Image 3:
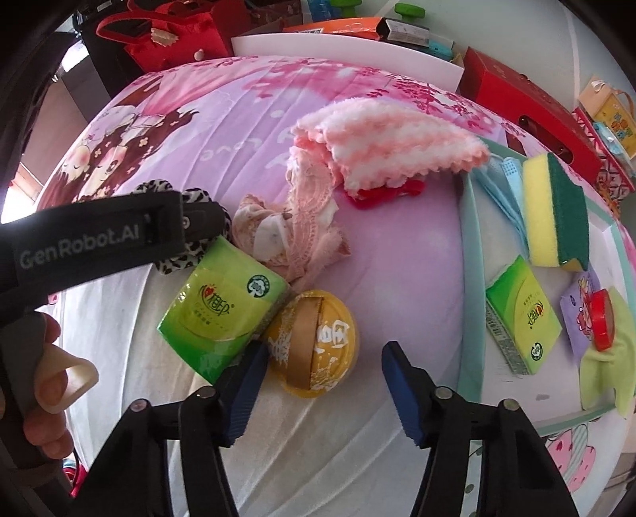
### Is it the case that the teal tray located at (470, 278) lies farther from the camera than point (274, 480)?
Yes

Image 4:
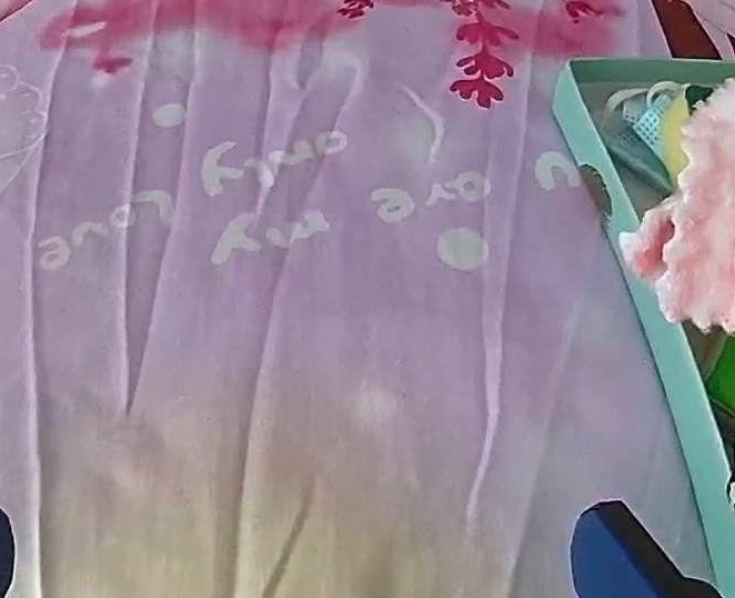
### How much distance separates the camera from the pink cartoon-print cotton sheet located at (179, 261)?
Approximately 23.4 cm

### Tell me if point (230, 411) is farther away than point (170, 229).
No

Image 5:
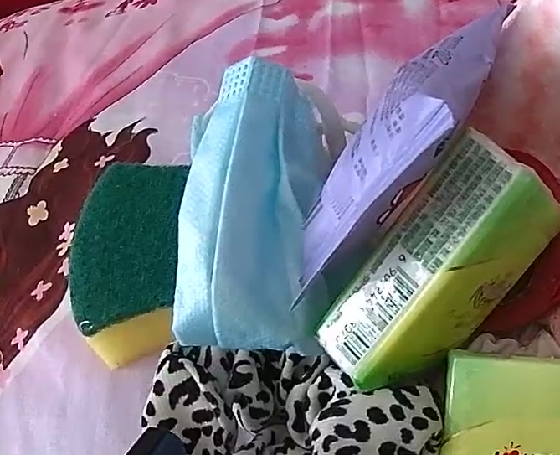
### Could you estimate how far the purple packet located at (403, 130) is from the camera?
Approximately 9.2 cm

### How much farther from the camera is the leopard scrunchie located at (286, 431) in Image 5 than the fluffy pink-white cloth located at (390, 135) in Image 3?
2.8 cm

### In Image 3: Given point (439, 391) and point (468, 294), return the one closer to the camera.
Point (439, 391)

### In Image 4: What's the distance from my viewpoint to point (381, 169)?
Approximately 26.4 cm

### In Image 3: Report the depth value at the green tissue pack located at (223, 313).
Approximately 10.7 cm

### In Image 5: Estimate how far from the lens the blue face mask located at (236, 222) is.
Approximately 12.5 cm

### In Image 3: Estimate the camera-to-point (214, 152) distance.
Approximately 17.5 cm

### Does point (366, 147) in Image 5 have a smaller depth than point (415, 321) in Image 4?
Yes

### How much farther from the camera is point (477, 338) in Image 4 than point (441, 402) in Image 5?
10.4 cm

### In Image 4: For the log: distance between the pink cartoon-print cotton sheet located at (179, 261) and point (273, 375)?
Approximately 5.6 cm

